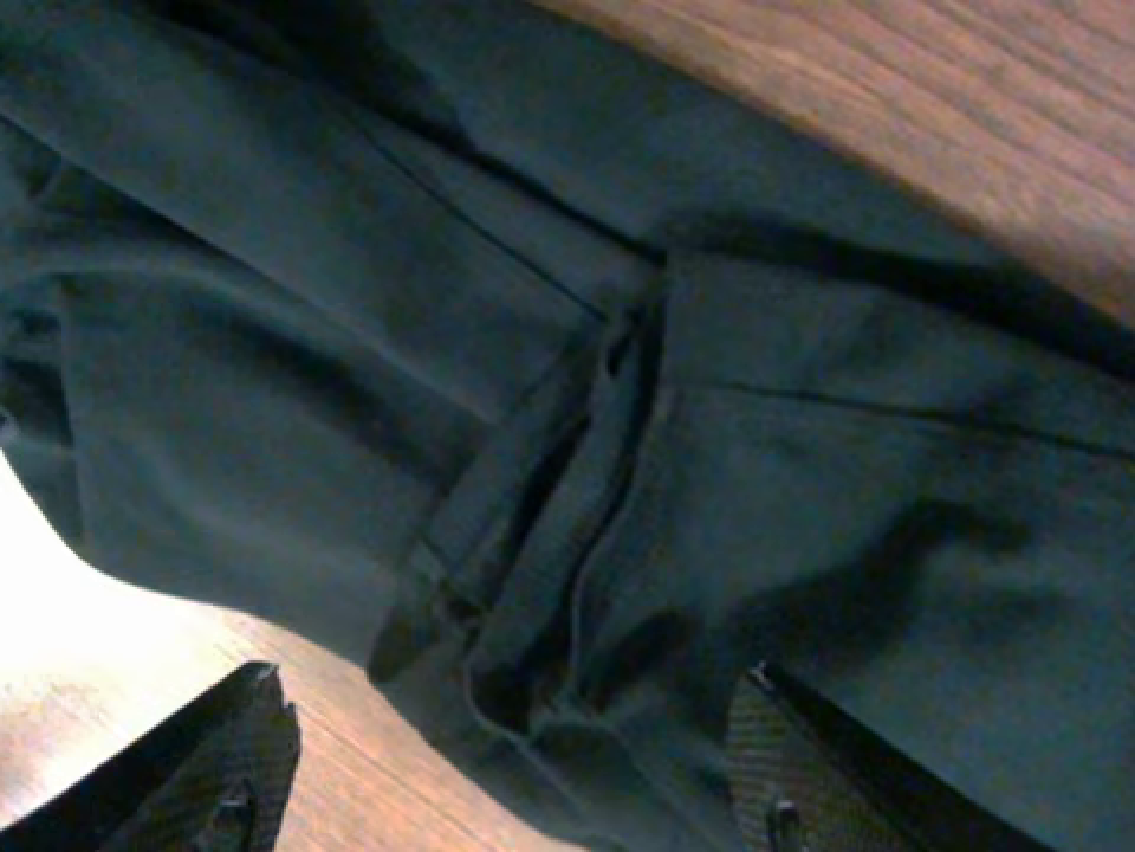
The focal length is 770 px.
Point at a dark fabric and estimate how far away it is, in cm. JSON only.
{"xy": [464, 363], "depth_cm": 20.6}
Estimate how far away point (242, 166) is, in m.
0.209
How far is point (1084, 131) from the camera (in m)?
0.159
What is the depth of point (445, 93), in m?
0.199
